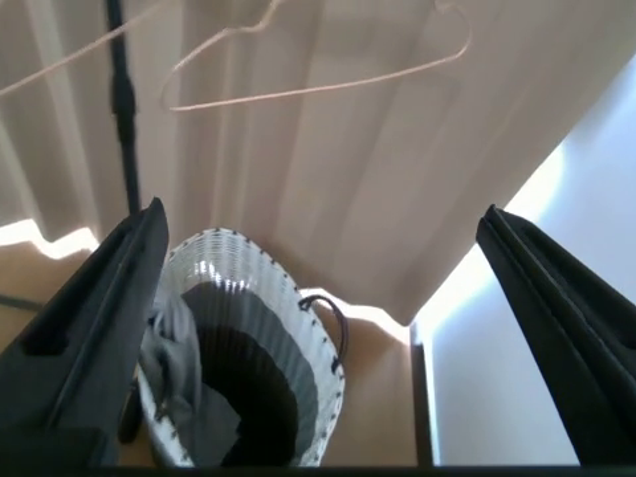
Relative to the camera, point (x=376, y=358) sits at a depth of 130 cm.
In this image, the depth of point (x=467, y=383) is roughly 101 cm.
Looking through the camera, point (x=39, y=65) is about 79 cm away.
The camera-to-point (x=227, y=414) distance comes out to 103 cm.
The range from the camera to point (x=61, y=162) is 97 cm.
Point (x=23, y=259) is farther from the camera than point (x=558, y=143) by 32 cm.
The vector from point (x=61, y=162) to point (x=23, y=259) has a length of 36 cm.
